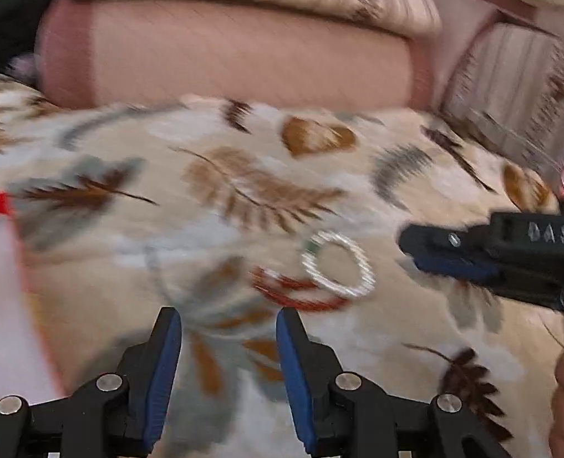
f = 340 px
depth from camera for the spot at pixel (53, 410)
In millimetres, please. 60 millimetres.
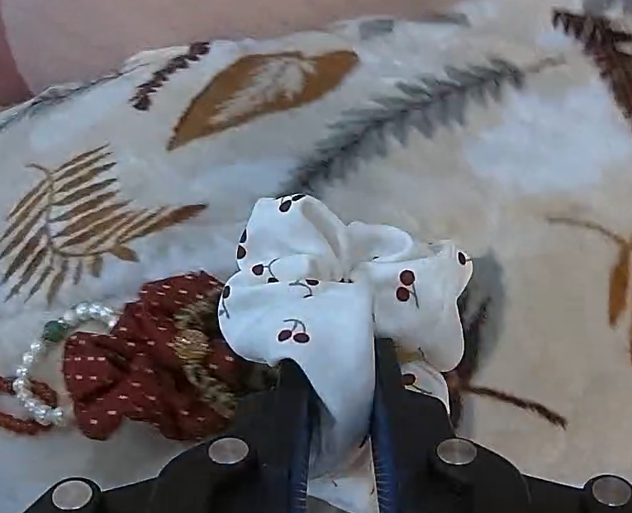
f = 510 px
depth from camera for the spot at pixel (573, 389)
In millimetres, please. 180 millimetres.
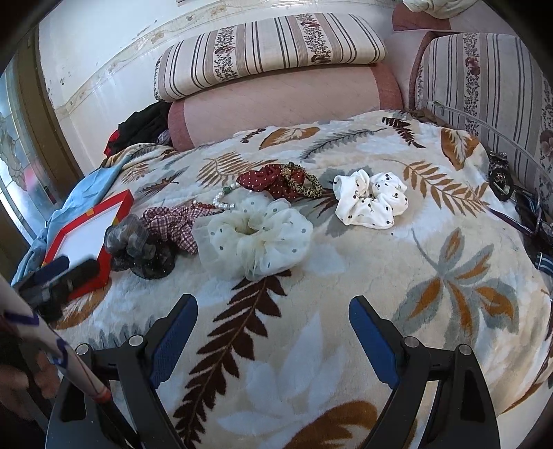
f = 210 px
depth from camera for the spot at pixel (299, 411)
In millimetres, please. 108 millimetres.
